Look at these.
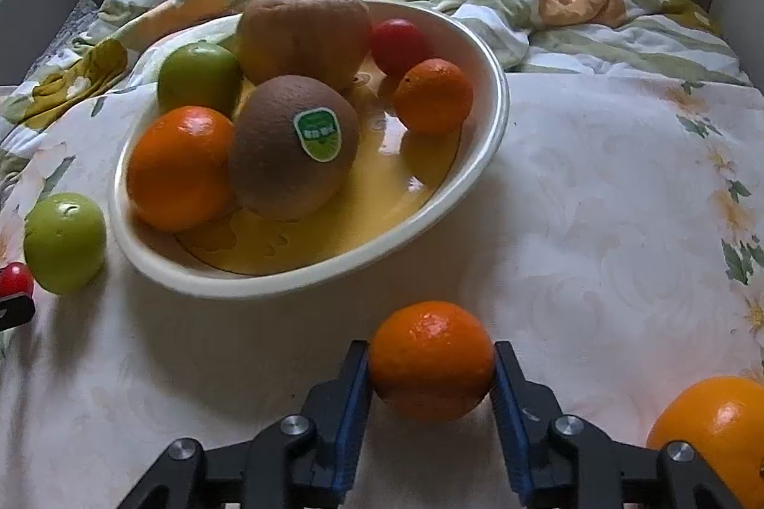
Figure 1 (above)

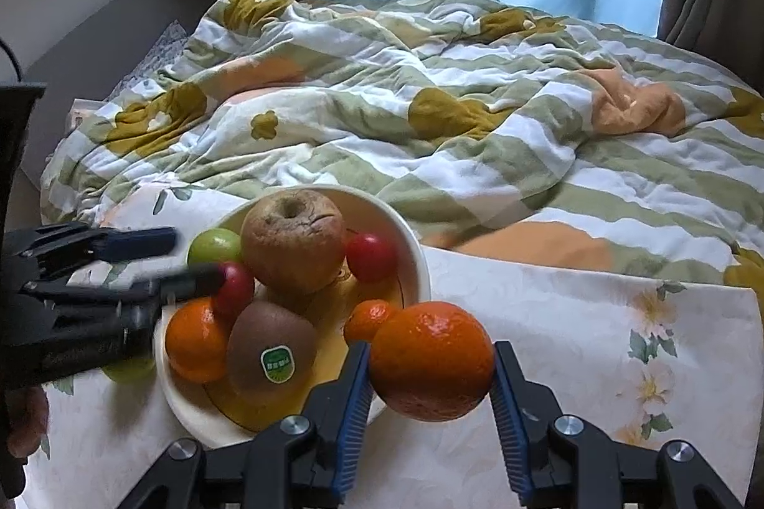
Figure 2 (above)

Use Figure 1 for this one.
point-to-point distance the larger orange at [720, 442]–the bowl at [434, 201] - 0.119 m.
